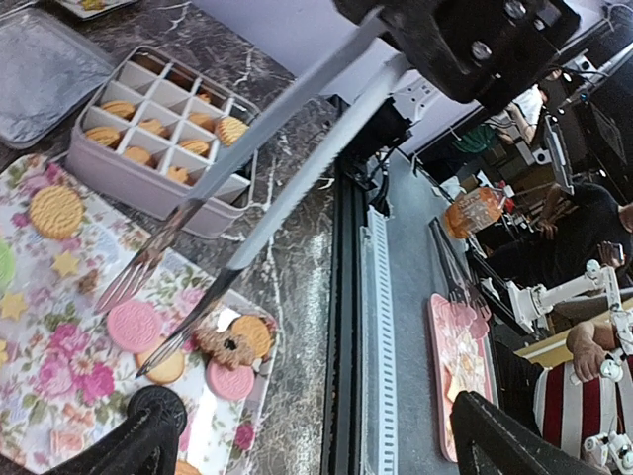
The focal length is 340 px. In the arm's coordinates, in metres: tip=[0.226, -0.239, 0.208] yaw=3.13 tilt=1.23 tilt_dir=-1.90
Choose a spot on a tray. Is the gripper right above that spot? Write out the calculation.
Tray: at (69, 383)
Going straight down, the gripper lands at: (148, 437)
Error right in the picture ≈ -0.066 m
Error up in the picture ≈ 0.022 m
Picture right, in the arm's axes = (cos(yaw), sin(yaw)) = (cos(3.13), sin(3.13)) = (-1.000, 0.012)
Picture up, in the arm's axes = (-sin(yaw), cos(yaw)) = (-0.012, -1.000)
Move = error right * picture right + error up * picture up = -0.066 * (-1.000, 0.012) + 0.022 * (-0.012, -1.000) = (0.066, -0.023) m
Goal = tip + move = (0.226, -0.239) + (0.066, -0.023) = (0.292, -0.262) m
Distance to move = sqrt(0.066^2 + (-0.023)^2) = 0.070 m
Lined up (within 0.02 m)? 0.070 >= 0.02, so no
